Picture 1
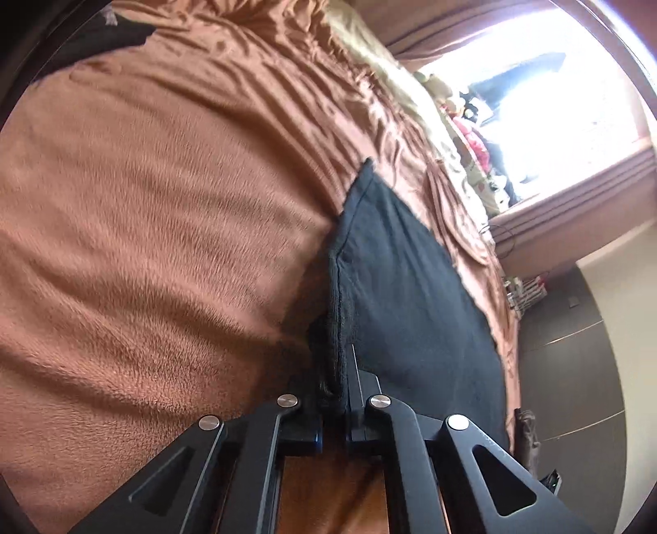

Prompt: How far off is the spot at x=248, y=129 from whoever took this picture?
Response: 7.2 inches

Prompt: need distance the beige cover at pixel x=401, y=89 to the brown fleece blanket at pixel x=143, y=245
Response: 38.9 inches

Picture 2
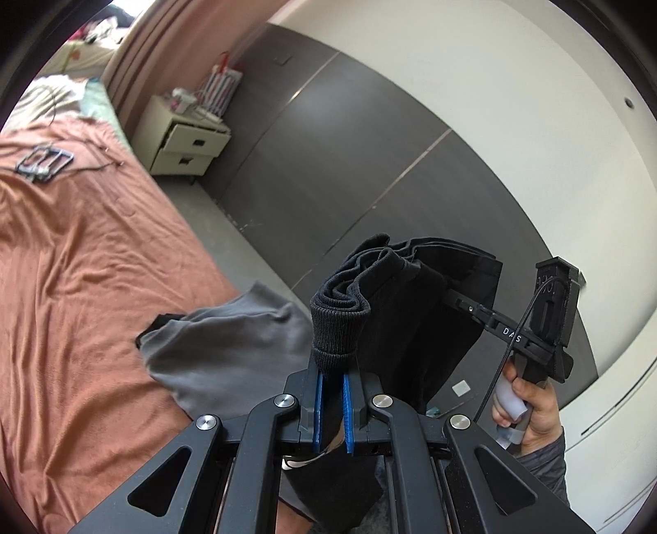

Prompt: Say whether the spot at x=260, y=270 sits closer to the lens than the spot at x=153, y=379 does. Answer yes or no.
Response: no

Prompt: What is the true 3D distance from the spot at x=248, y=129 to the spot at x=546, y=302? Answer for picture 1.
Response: 88.4 inches

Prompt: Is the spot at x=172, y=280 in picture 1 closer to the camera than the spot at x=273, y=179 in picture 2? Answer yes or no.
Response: yes

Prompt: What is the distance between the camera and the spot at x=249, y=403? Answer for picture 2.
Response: 10.8 inches

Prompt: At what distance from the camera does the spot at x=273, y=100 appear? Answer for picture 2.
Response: 41.7 inches

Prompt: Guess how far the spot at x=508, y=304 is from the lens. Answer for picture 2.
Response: 40.6 inches

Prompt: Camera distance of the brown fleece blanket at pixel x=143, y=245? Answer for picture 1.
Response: 3.8 inches

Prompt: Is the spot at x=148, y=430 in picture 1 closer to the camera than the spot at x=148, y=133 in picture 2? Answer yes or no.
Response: yes

